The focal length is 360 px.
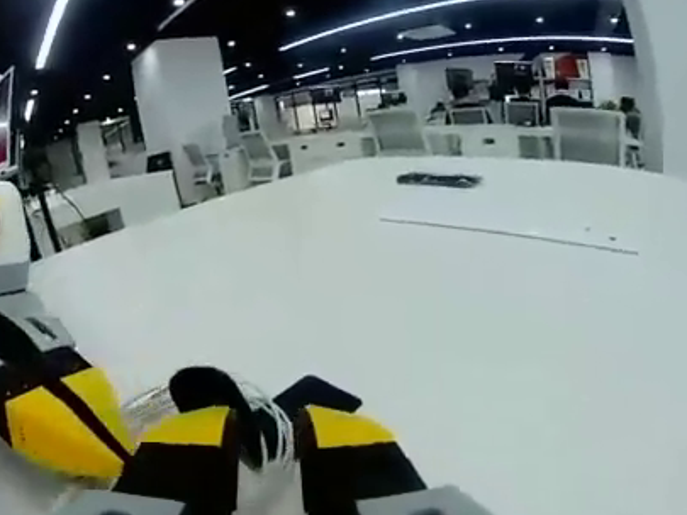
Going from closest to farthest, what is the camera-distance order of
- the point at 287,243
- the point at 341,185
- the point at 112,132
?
the point at 287,243 → the point at 341,185 → the point at 112,132

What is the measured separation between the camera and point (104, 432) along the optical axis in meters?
0.097

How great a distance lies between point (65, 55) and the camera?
3080 mm

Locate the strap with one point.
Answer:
(319, 395)

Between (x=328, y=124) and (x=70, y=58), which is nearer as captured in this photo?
(x=70, y=58)

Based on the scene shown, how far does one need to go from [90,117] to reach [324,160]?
4092 mm

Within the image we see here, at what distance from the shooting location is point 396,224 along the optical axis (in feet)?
1.320

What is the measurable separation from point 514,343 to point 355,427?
12.4cm

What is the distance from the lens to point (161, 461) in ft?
0.222

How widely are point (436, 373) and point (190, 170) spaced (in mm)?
4468

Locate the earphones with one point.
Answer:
(265,426)

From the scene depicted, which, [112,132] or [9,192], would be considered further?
[112,132]

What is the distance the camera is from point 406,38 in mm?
5326

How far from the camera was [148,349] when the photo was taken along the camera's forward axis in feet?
0.656

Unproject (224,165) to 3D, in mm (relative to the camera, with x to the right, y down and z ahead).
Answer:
(-1216, -977, 3510)

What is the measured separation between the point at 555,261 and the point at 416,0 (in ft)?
17.186

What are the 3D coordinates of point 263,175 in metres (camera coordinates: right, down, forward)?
(-0.743, -0.788, 3.290)

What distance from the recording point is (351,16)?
4464 mm

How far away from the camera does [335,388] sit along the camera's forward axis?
158 mm
